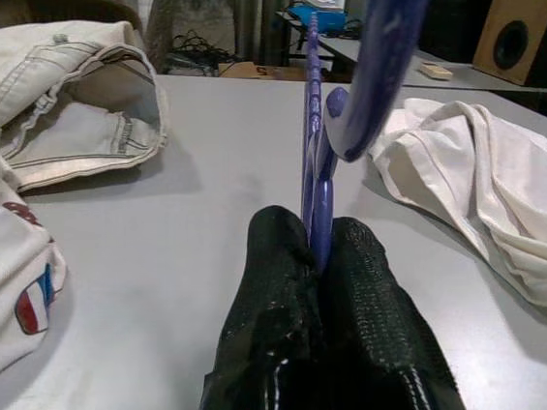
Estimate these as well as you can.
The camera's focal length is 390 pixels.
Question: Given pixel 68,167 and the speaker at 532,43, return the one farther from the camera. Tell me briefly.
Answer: The speaker at 532,43.

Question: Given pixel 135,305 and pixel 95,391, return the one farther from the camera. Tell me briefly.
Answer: Pixel 135,305.

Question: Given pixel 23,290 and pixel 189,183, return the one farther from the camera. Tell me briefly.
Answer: Pixel 189,183.

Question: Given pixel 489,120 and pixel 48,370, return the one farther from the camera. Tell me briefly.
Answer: Pixel 489,120.

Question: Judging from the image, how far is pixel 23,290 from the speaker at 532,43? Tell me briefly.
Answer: Roughly 105.7 centimeters.

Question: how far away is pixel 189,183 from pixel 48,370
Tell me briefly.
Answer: Close to 21.1 centimeters.

